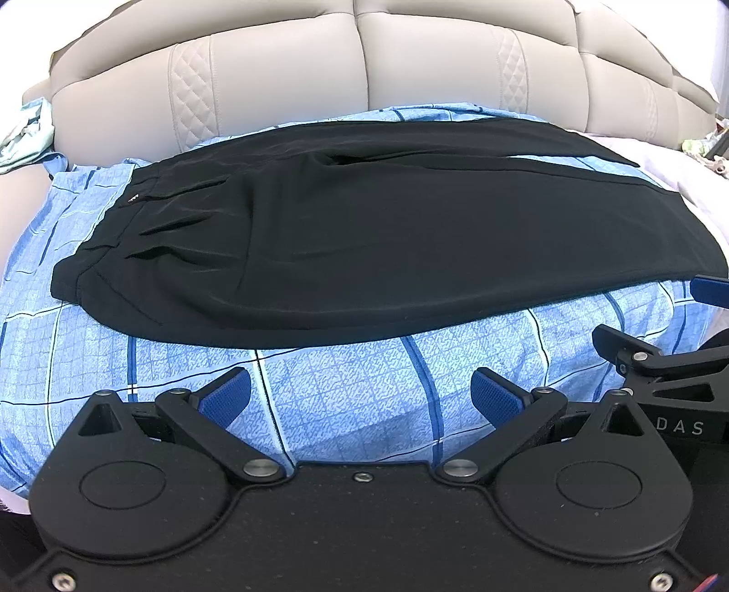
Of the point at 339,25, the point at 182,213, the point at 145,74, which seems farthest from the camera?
the point at 339,25

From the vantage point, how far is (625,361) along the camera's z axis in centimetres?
12.8

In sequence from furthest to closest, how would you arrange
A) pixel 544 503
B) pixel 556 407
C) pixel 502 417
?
1. pixel 502 417
2. pixel 556 407
3. pixel 544 503

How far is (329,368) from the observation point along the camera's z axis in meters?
0.222

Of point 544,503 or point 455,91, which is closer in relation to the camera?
point 544,503

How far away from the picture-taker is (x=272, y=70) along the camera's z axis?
1.722 feet

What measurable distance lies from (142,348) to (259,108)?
1.648ft

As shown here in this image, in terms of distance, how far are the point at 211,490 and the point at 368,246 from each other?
26.9 centimetres

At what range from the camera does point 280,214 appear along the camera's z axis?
1.115 feet

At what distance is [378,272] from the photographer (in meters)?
0.282

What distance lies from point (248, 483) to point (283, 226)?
11.59 inches

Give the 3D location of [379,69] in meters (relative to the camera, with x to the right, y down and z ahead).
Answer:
(0.029, -0.458, 0.596)

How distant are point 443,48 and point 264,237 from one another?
623 millimetres

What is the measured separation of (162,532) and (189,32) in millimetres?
733

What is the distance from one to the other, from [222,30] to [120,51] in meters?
0.215

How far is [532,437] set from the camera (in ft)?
0.233

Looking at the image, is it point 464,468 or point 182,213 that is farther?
point 182,213

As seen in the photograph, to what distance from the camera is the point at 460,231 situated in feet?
1.053

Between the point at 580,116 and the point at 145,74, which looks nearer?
the point at 145,74

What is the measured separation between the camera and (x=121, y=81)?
43.0 cm

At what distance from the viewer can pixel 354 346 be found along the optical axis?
0.234 m

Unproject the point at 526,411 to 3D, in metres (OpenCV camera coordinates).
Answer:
(0.043, 0.032, 0.082)

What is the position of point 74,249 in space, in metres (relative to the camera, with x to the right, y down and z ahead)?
(-0.396, -0.058, 0.335)
